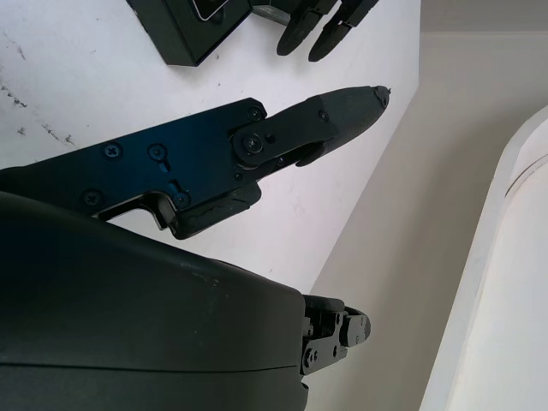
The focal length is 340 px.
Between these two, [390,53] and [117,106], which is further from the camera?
[390,53]

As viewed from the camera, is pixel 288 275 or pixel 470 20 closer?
pixel 288 275

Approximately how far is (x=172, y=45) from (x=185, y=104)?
2.58 inches

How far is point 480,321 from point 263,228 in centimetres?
67.5

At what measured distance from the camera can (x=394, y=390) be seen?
846 millimetres

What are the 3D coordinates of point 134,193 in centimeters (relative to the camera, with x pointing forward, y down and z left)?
(7.4, -0.3, 3.2)

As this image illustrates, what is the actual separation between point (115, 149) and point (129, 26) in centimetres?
23.5

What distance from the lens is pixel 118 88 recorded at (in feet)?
0.863

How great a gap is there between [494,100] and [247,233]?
101.8 cm

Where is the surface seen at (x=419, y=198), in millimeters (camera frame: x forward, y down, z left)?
(1030, -25, -423)

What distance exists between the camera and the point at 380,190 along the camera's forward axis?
3.481 ft

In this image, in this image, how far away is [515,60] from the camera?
3.573ft

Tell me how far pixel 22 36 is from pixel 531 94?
4.205 ft

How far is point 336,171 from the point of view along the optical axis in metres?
0.665

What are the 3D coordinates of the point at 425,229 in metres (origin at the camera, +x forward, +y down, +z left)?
(0.990, 0.067, -0.424)

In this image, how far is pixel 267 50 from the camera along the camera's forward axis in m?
0.395

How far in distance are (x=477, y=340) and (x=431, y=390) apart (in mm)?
257

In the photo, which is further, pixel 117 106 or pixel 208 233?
pixel 208 233

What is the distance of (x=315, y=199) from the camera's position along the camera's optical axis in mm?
619

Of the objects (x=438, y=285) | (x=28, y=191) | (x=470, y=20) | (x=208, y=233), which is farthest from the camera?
(x=470, y=20)

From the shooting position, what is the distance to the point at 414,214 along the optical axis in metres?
1.013

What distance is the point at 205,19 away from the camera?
25.9cm

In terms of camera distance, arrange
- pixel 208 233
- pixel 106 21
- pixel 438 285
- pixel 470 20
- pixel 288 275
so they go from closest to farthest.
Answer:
pixel 106 21
pixel 208 233
pixel 288 275
pixel 438 285
pixel 470 20
